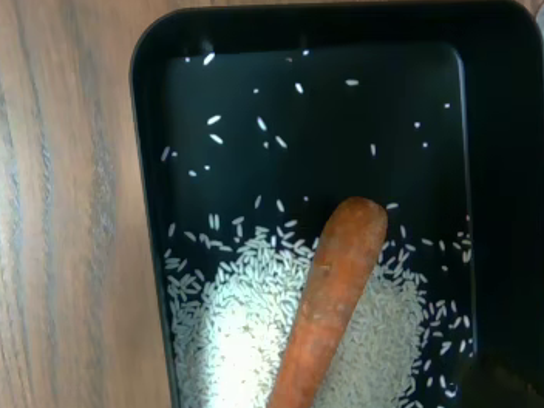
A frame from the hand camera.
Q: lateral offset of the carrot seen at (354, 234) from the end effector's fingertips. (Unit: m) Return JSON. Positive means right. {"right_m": 0.061}
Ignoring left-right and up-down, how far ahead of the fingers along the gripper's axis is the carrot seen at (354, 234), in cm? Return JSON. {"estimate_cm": 12.3}
